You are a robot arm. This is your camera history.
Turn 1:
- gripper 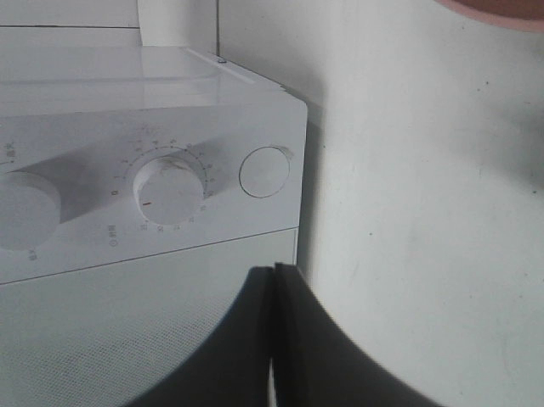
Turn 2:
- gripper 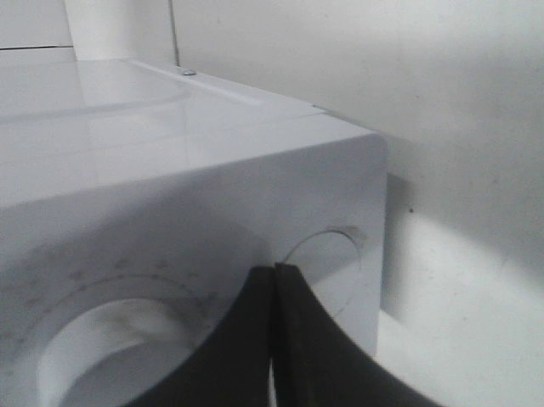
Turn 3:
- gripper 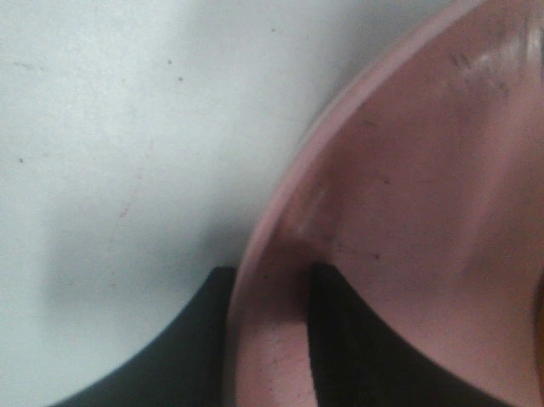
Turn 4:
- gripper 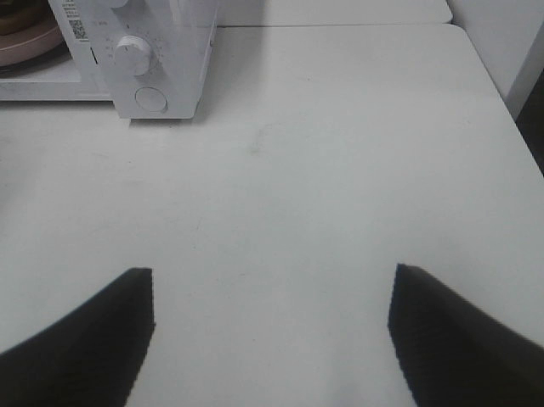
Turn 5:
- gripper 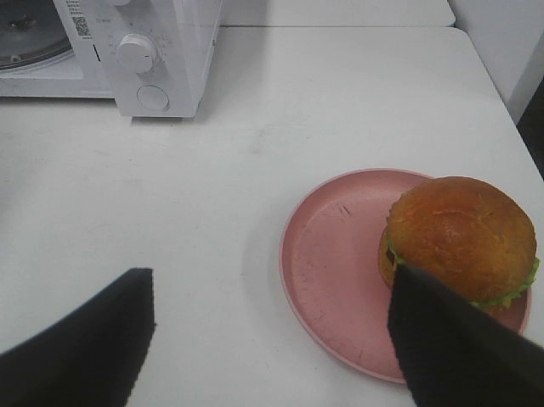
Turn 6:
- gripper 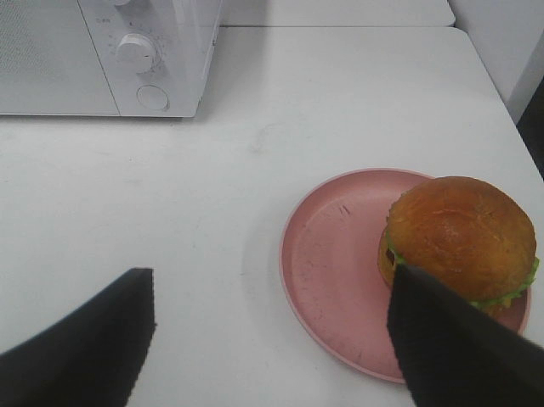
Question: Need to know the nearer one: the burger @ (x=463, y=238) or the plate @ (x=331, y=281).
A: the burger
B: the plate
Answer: A

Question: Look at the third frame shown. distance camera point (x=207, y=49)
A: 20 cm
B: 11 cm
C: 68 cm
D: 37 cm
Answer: B

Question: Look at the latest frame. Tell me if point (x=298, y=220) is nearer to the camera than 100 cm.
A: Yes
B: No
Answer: A

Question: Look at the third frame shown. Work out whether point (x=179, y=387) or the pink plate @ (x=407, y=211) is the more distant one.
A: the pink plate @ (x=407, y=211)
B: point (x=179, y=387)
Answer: A

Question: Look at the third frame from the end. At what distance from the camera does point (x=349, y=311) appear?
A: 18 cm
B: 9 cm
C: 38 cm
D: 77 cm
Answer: C

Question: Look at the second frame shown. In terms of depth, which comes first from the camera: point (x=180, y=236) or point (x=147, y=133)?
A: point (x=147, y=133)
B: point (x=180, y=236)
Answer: B

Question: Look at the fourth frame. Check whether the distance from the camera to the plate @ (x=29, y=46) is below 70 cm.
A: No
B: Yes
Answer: B

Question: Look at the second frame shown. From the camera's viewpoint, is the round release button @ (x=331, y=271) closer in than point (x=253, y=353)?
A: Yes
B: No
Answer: B

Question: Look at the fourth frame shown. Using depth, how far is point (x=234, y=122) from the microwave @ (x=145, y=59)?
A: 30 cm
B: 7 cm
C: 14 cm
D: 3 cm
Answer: C

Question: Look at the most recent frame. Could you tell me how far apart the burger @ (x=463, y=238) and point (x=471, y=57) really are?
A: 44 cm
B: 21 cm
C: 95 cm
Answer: A

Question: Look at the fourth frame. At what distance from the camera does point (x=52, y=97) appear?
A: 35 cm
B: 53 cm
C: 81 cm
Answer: B

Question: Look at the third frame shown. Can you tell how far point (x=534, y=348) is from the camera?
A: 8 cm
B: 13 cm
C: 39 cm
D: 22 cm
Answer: B

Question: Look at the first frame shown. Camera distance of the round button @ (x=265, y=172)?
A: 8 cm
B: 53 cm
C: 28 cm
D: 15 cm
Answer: C

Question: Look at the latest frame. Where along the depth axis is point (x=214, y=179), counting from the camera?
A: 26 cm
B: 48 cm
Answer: B

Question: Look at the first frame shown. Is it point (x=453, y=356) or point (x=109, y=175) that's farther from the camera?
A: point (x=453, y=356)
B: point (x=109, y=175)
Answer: B

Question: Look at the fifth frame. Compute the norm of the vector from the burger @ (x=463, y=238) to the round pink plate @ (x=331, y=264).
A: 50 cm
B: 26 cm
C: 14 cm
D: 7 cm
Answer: C

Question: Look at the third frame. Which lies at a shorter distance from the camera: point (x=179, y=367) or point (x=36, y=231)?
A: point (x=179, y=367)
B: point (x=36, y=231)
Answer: A

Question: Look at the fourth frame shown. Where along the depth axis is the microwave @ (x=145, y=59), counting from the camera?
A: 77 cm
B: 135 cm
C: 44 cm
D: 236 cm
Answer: C

